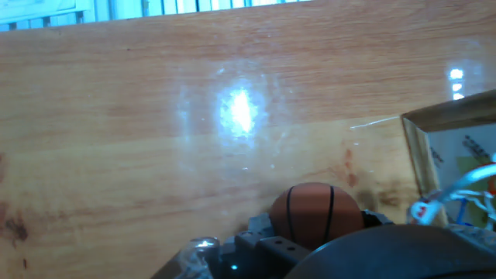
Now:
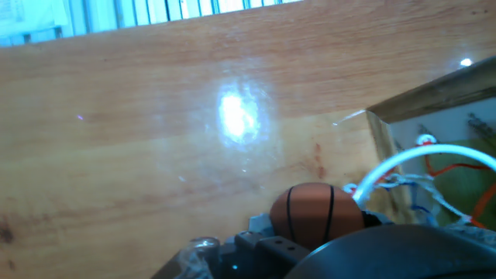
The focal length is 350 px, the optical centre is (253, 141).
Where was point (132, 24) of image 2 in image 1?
[159, 12]
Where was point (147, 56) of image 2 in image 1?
[173, 49]
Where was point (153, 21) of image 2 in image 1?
[181, 10]
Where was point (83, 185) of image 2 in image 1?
[100, 181]
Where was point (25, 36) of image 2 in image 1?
[44, 18]
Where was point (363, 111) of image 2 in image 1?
[398, 117]
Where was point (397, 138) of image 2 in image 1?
[436, 148]
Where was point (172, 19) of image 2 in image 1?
[201, 10]
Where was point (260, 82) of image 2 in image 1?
[291, 82]
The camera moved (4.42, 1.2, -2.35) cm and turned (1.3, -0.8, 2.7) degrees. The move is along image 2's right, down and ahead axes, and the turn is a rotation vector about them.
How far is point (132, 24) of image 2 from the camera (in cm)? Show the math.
Match in image 1: (159, 12)
Lens distortion: small
Without the rotation = (159, 12) rotated by (-1.3, 0.8, -2.7) degrees = (159, 26)
Parallax in x = 159 - 132 = 27 px
Pixels from centre = 159 - 253 = -94 px
Depth = (focal length * move right - pixels from centre * move ahead) / parallax = (350 * 4.42 - (-94) * (-2.35)) / 27 = (1547 - 220.9) / 27 = 1326.1 / 27 = 49.1 cm
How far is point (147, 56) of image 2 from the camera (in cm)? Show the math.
Match in image 1: (173, 49)
Lens distortion: small
Without the rotation = (173, 49) rotated by (-1.3, 0.8, -2.7) degrees = (175, 61)
Parallax in x = 175 - 147 = 28 px
Pixels from centre = 175 - 253 = -78 px
Depth = (focal length * move right - pixels from centre * move ahead) / parallax = (350 * 4.42 - (-78) * (-2.35)) / 28 = (1547 - 183.3) / 28 = 1363.7 / 28 = 48.7 cm
